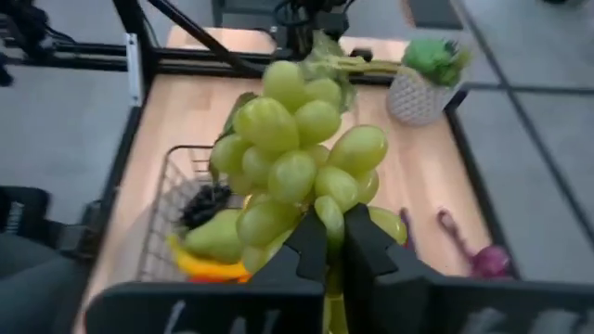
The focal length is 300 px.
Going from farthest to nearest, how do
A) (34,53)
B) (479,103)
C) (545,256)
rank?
1. (479,103)
2. (545,256)
3. (34,53)

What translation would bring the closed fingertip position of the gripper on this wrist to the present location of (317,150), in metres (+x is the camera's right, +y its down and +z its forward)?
(-0.002, -0.024, 0.009)

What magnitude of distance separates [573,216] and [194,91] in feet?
6.82

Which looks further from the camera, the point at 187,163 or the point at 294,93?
the point at 187,163

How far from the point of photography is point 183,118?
669mm

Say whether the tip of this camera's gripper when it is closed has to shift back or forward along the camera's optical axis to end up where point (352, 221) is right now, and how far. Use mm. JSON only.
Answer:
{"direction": "back", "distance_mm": 20}

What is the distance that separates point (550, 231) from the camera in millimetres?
1600

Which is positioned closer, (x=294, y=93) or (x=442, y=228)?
(x=294, y=93)

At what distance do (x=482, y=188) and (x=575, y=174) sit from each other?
70.04 inches

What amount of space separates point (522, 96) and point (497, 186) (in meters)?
0.90

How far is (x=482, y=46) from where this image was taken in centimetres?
242.7

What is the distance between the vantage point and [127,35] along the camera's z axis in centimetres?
63.5

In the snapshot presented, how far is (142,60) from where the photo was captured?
2.250ft

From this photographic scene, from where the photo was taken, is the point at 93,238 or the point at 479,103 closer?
the point at 93,238

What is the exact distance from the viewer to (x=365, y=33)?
234.4 centimetres

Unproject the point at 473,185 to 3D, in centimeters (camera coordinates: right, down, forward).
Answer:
(38.2, 4.1, 64.1)

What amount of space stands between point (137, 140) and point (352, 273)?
65.8cm

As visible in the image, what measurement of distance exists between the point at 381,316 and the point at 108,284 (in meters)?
0.56

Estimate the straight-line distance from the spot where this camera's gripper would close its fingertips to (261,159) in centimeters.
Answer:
3.3

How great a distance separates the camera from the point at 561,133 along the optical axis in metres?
1.99

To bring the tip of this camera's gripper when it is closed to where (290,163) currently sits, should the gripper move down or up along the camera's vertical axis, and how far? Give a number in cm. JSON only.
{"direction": "up", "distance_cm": 1.9}

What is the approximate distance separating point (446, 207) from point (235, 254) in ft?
1.44

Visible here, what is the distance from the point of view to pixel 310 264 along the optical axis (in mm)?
63

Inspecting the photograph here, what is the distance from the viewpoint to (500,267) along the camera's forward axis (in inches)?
19.48

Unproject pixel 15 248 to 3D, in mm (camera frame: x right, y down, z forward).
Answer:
(-580, 170, 615)

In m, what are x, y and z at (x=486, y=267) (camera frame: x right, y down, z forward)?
(0.322, 0.172, 0.503)

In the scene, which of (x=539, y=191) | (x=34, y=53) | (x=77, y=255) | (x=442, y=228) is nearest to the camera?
(x=77, y=255)
